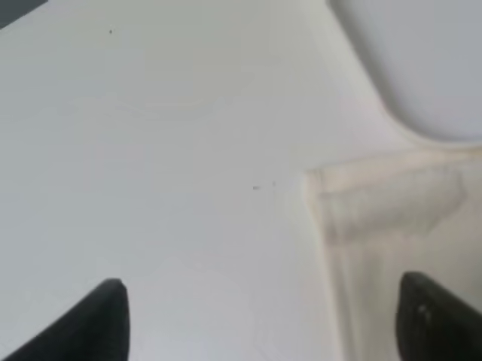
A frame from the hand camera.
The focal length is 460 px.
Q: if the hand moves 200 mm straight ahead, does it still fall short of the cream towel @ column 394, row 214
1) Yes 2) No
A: 2) No
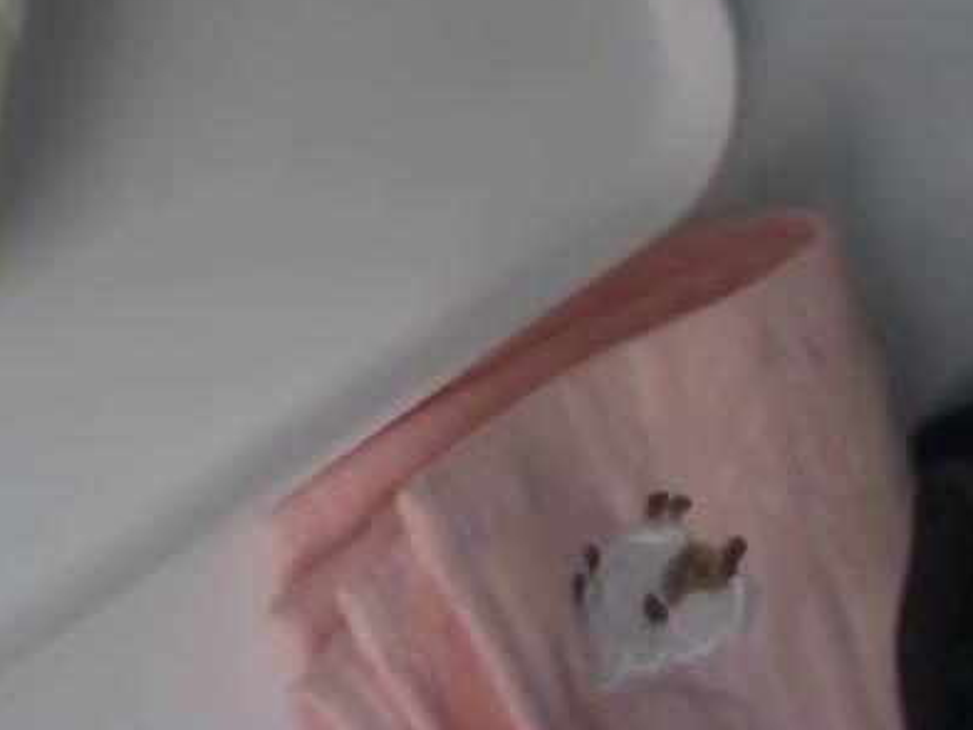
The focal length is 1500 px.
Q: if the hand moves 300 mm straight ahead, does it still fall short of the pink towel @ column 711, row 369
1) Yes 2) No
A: 2) No
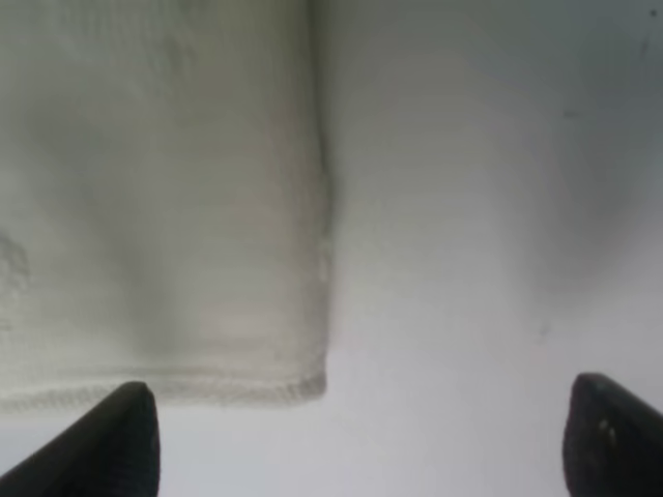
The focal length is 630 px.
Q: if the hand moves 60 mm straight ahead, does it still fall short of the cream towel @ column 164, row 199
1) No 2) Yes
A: 1) No
